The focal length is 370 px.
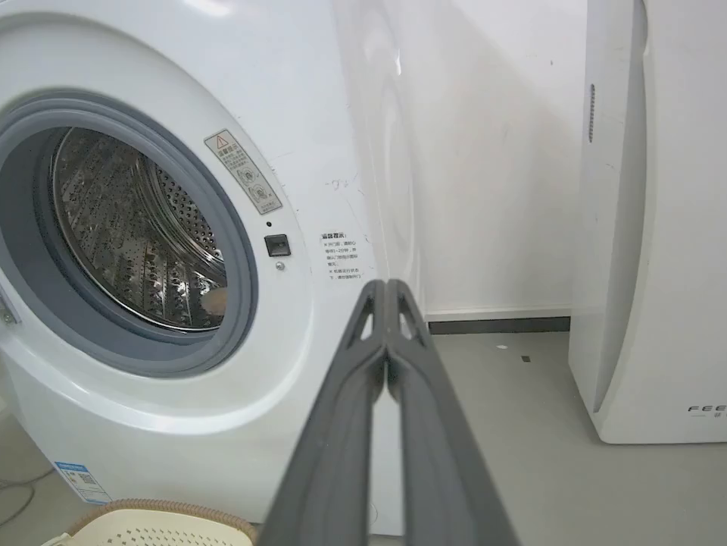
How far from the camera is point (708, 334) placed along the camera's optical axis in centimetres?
46.1

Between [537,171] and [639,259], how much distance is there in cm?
33.7

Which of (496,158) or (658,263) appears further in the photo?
(496,158)

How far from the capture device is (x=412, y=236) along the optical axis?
2.233 feet

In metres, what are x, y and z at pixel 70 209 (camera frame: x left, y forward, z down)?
(0.413, 0.531, -0.089)

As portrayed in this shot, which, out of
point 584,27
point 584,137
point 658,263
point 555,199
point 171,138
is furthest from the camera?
point 555,199

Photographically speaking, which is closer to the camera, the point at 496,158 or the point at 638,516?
the point at 638,516

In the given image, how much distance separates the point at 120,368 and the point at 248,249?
28.6cm

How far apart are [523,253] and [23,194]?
0.87 m

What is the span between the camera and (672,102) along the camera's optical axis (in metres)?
0.37

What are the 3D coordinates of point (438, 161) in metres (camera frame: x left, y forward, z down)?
(-0.162, 0.790, -0.239)

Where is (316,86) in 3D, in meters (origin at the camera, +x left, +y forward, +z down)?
(0.035, 0.279, -0.141)

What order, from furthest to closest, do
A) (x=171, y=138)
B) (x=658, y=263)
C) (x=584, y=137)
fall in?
(x=584, y=137), (x=658, y=263), (x=171, y=138)

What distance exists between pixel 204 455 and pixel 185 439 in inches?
1.38

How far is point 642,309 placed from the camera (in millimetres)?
466

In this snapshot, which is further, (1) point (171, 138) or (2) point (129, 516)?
(2) point (129, 516)

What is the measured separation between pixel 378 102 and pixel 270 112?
0.15m

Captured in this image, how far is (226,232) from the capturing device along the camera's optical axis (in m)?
0.37

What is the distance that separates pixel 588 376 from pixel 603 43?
1.674 feet

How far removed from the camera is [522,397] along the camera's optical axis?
74.2cm

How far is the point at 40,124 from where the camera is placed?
36.0cm

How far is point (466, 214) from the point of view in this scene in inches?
32.52

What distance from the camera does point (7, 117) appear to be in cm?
36.4
